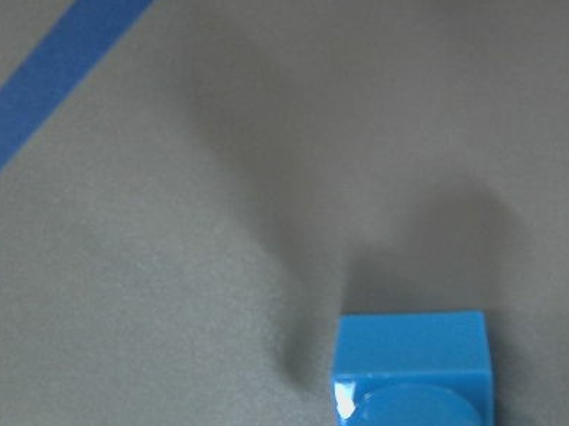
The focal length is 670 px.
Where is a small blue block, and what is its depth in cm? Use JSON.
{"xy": [410, 373], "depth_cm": 14.0}
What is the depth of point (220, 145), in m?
0.141
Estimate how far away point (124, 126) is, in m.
0.140
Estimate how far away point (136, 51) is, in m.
0.133
